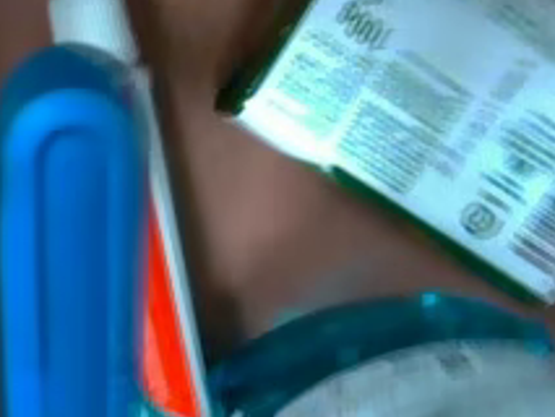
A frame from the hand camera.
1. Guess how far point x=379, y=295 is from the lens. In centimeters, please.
About 22.7cm.
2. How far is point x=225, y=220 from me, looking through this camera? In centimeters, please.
About 21.2cm.
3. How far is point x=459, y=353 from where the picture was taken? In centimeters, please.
About 18.7cm.
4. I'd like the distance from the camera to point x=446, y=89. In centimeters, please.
About 19.4cm.
